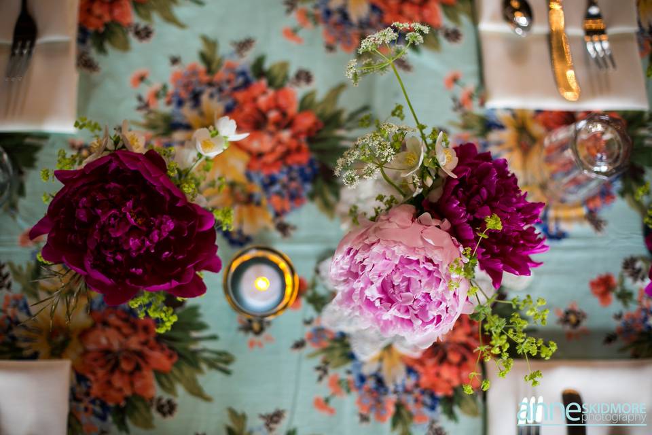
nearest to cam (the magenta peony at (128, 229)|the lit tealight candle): the magenta peony
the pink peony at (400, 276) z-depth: 47.3 cm
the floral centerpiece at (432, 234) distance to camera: 46.7 cm
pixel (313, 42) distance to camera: 71.2 cm
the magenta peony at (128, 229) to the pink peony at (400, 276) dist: 20.6 cm
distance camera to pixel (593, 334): 68.3 cm
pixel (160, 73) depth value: 70.2 cm
